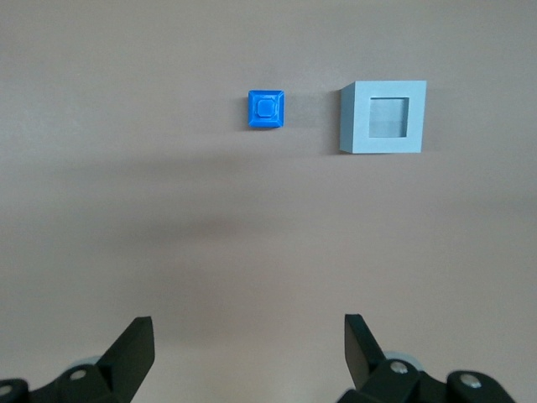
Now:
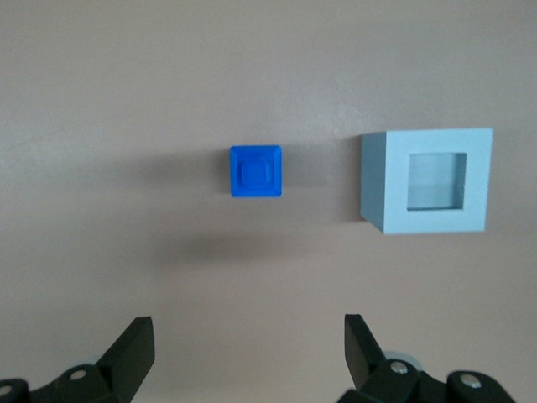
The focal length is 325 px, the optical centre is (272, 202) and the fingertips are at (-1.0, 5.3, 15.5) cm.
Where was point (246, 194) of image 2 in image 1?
[259, 124]
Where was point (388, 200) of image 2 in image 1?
[355, 129]
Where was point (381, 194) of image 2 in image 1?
[351, 126]
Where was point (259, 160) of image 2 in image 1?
[269, 100]
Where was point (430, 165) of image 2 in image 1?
[385, 107]
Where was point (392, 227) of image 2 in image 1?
[358, 148]
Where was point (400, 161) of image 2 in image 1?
[364, 102]
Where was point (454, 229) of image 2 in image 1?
[400, 151]
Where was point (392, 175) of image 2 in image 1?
[358, 111]
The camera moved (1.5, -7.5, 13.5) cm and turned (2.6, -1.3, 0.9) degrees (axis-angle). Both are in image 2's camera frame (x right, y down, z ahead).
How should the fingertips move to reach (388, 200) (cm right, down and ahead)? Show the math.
In image 1: (355, 129)
Lens distortion: small
Without the rotation = (355, 129) rotated by (-2.6, 1.3, -0.9) degrees = (361, 143)
Parallax in y = 143 - 200 = -57 px
Pixels from centre = 143 - 202 = -59 px
Depth = (focal length × move down - pixels from centre × move ahead) / parallax = (325 × (-7.5) - (-59) × 13.5) / (-57) = (-2437.5 - (-796.5)) / (-57) = -1641 / (-57) = 28.8 cm
Right of the camera = (x - centre x) × depth / focal length = (388 - 272) × 28.8 / 325 = 10.3 cm
Down from the camera = (y - centre y) × depth / focal length = (200 - 202) × 28.8 / 325 = -0.2 cm
Offset = (right, down, depth) - fingertips = (10.3, -0.2, 28.8) - (-1.0, 5.3, 15.5) = (11.3, -5.5, 13.3) cm
Between the fingers? no
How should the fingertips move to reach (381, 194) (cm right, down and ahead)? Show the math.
In image 1: (351, 126)
Lens distortion: small
Without the rotation = (351, 126) rotated by (-2.6, 1.3, -0.9) degrees = (357, 140)
Parallax in y = 140 - 194 = -54 px
Pixels from centre = 140 - 202 = -62 px
Depth = (focal length × move down - pixels from centre × move ahead) / parallax = (325 × (-7.5) - (-62) × 13.5) / (-54) = (-2437.5 - (-837)) / (-54) = -1600.5 / (-54) = 29.6 cm
Right of the camera = (x - centre x) × depth / focal length = (381 - 272) × 29.6 / 325 = 9.9 cm
Down from the camera = (y - centre y) × depth / focal length = (194 - 202) × 29.6 / 325 = -0.7 cm
Offset = (right, down, depth) - fingertips = (9.9, -0.7, 29.6) - (-1.0, 5.3, 15.5) = (10.9, -6.0, 14.1) cm
Between the fingers? no
